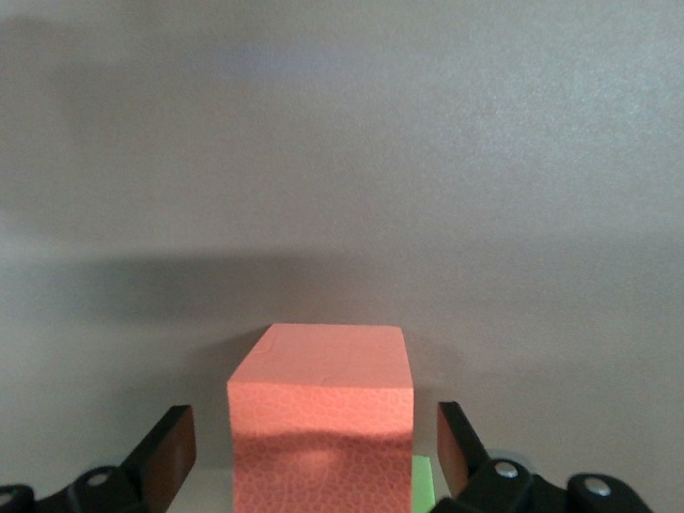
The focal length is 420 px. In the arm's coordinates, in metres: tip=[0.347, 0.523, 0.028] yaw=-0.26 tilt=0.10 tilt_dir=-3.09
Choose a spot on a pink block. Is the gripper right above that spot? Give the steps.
Pink block: pixel (322, 392)
Spot straight below the gripper: (317, 408)
Error right in the picture ≈ 0.007 m
Error up in the picture ≈ 0.025 m
Picture right, in the arm's axes = (cos(yaw), sin(yaw)) = (cos(-0.26), sin(-0.26)) = (0.966, -0.257)
Picture up, in the arm's axes = (-sin(yaw), cos(yaw)) = (0.257, 0.966)
Move = error right × picture right + error up × picture up = 0.007 × (0.966, -0.257) + 0.025 × (0.257, 0.966) = (0.013, 0.022) m
New position = tip + move = (0.347, 0.523) + (0.013, 0.022) = (0.360, 0.545) m
Distance to move = √(0.013² + 0.022²) = 0.026 m
Lined up (within 0.02 m)? 0.026 ≥ 0.02, so no
